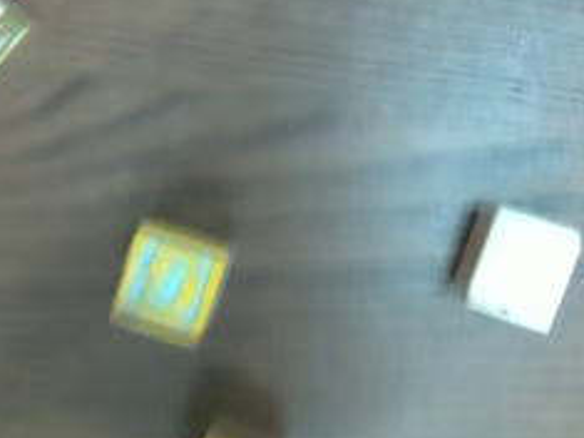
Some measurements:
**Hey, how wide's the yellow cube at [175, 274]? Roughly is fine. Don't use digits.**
Thirty millimetres.

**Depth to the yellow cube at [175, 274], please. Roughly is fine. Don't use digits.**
Two hundred fifty-five millimetres.

